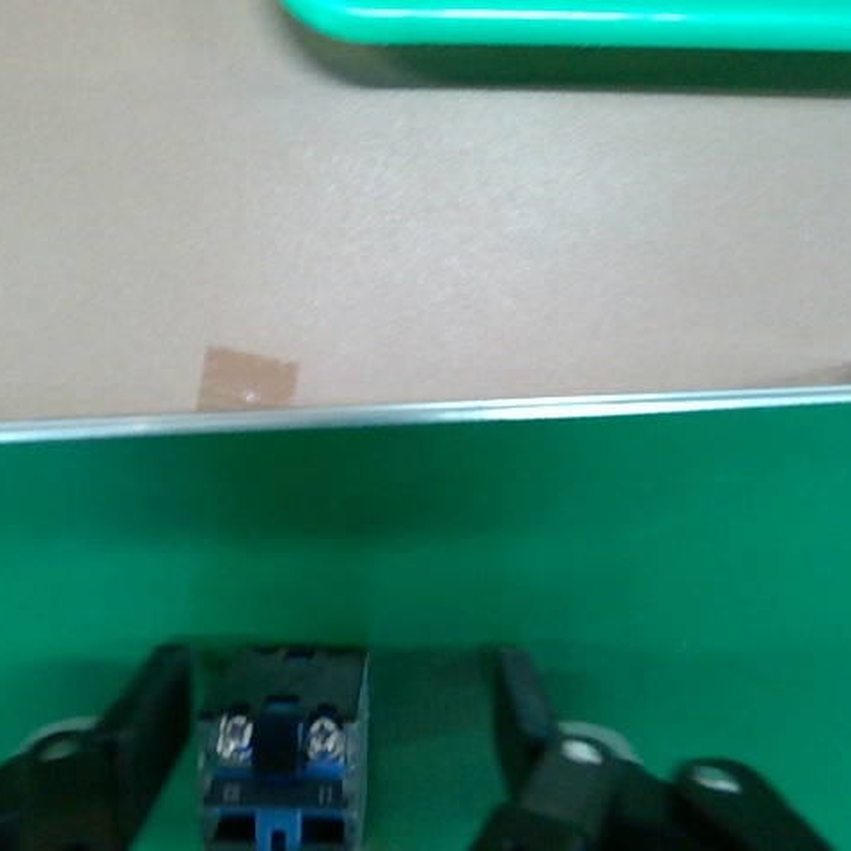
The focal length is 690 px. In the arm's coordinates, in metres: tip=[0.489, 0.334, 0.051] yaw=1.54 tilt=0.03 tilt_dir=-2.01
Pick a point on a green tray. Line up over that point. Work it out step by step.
Green tray: pixel (720, 571)
Where the gripper would land: (347, 678)
Offset right in the image ~ 0.082 m
Offset up in the image ~ 0.029 m
Image right, in the arm's axes = (cos(yaw), sin(yaw)) = (cos(1.54), sin(1.54)) = (0.031, 1.000)
Image up, in the arm's axes = (-sin(yaw), cos(yaw)) = (-1.000, 0.031)
Move = offset right * image right + offset up * image up = 0.082 * (0.031, 1.000) + 0.029 * (-1.000, 0.031) = (-0.026, 0.083) m
Target = tip + move = (0.489, 0.334) + (-0.026, 0.083) = (0.463, 0.417) m
Distance to move = sqrt((-0.026)**2 + 0.083**2) = 0.087 m
Lined up already (within 0.02 m)? 0.087 >= 0.02, so no
